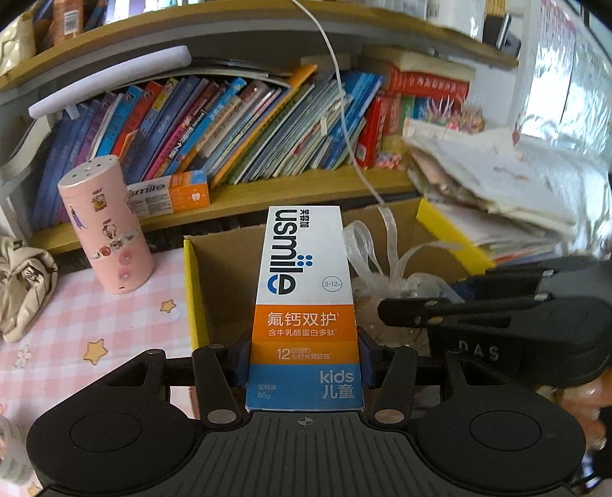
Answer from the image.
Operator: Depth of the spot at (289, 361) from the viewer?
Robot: 12.0 cm.
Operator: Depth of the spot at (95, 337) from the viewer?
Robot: 26.7 cm.
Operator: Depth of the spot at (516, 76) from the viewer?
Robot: 35.9 cm.
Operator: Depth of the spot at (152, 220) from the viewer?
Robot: 37.3 cm.
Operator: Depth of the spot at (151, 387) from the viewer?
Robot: 6.8 cm.
